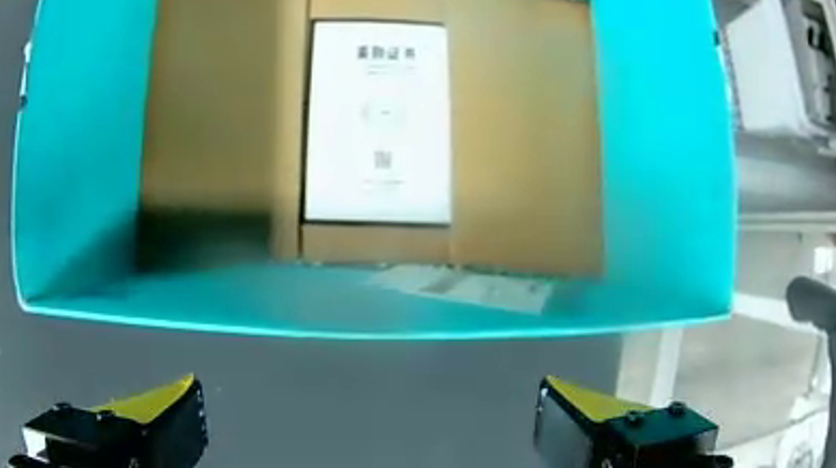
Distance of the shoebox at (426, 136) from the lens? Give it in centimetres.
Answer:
34.6 centimetres
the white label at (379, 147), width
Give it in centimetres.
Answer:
10.9 centimetres
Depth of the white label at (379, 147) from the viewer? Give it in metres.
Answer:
0.346 metres
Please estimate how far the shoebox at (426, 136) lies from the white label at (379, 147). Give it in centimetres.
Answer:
3.8 centimetres
